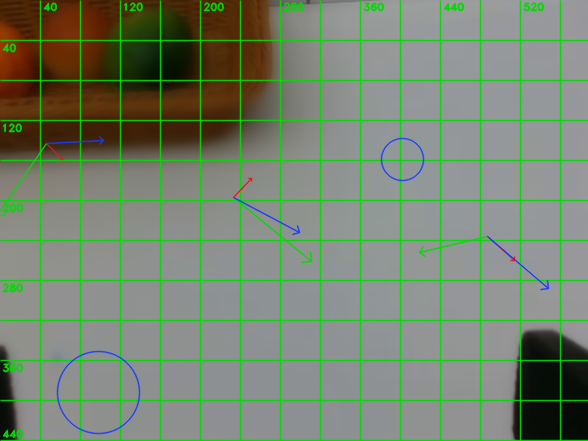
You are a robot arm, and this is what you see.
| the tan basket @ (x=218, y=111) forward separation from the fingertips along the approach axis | 0.385 meters |
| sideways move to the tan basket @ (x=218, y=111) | Left: 0.018 meters |
